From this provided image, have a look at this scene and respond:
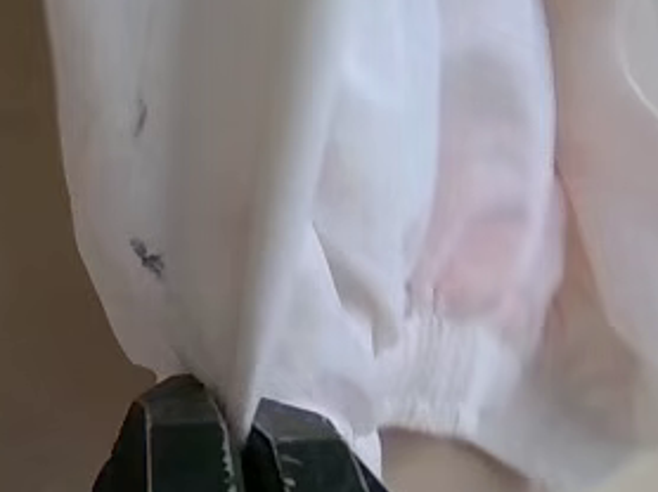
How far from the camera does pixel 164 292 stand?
89 millimetres

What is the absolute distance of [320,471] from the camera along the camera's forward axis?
7.2 centimetres

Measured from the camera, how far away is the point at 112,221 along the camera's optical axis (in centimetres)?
8.8

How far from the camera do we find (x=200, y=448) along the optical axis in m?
0.073

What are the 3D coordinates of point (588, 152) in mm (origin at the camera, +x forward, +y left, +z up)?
(203, -51, 18)

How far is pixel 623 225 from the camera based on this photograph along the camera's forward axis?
20.7 cm

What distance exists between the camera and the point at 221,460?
72mm

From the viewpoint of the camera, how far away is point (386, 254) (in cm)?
12.4

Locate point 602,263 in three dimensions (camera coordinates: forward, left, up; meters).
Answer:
(0.209, -0.056, -0.004)

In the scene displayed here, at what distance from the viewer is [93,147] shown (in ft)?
0.288

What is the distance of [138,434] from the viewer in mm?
74

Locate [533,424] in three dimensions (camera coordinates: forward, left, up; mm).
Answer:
(218, -45, -41)
